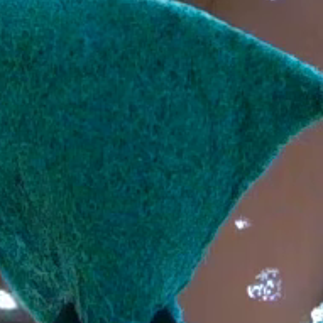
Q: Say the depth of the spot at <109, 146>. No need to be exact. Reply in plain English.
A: Approximately 87 mm.
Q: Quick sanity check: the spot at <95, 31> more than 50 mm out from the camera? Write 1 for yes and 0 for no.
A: 1
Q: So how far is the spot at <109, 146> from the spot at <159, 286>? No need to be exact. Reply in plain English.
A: It's about 23 mm.
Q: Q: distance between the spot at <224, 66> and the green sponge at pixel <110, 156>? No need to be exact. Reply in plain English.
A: Around 23 mm.
